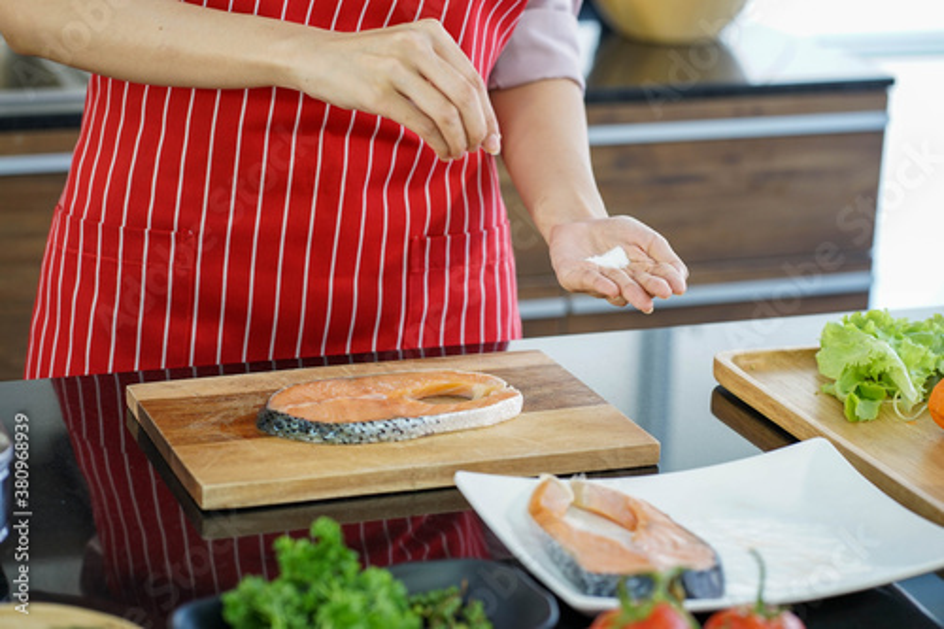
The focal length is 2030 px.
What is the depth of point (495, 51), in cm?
190.3
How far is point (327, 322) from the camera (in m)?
1.83
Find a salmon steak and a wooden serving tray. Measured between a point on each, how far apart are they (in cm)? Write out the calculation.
Salmon steak: pixel (387, 407), depth ≈ 152.8 cm
Wooden serving tray: pixel (372, 469), depth ≈ 144.7 cm
Gap across the image ≈ 4.1 cm
Depth gap = 152.8 - 144.7 = 8.1 cm
Distance = √(gap across the image² + depth gap²) = √(4.1² + 8.1²) = 9.1 cm
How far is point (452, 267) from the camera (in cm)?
187.6
